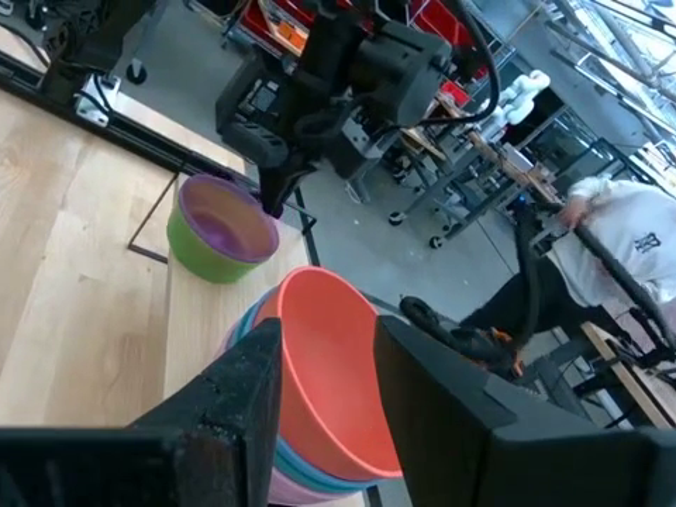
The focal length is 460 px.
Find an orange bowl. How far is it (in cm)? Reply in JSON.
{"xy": [331, 365], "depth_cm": 34.5}
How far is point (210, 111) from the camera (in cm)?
316.9
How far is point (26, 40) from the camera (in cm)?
78.8
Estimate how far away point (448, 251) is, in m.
4.353
